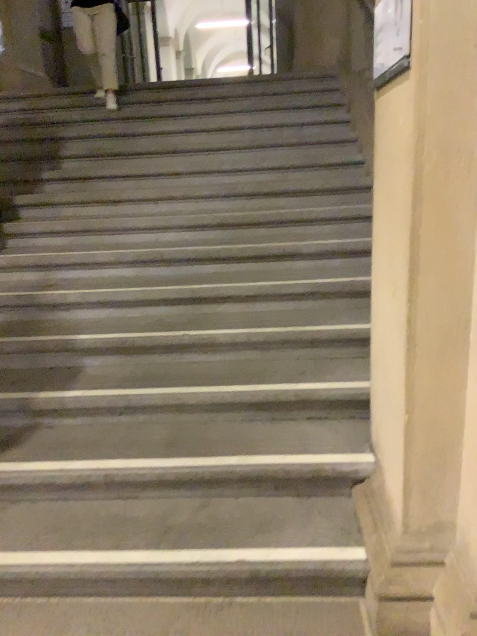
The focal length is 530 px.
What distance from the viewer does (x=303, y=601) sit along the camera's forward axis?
1706mm

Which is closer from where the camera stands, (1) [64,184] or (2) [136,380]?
(2) [136,380]

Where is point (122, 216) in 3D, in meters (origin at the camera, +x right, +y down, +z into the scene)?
(-0.76, -0.62, 3.45)

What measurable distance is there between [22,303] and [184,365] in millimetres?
1057

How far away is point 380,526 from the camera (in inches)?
66.9

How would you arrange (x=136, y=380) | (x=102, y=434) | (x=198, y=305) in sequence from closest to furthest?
1. (x=102, y=434)
2. (x=136, y=380)
3. (x=198, y=305)

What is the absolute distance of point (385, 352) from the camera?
1.62 m

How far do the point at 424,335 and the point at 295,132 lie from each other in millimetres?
3230

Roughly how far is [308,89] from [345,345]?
3175 millimetres

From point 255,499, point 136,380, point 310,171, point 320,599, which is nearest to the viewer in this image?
point 320,599

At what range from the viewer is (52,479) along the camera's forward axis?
6.80 feet

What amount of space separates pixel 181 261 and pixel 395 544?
1947 millimetres

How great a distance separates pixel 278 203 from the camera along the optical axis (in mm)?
3486

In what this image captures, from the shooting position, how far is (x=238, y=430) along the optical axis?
7.07 ft

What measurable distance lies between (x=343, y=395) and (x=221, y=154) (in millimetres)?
2496

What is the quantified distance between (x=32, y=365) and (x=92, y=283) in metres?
0.62

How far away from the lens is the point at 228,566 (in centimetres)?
172

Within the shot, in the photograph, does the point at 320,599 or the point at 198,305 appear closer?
the point at 320,599

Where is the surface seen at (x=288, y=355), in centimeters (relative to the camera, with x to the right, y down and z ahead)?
(24, 21, 247)

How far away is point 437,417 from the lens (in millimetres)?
1431

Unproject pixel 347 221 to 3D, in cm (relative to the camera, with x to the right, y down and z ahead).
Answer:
(69, -56, 327)

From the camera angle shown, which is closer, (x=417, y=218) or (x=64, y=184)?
(x=417, y=218)

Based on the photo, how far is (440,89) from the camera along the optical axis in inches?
49.3
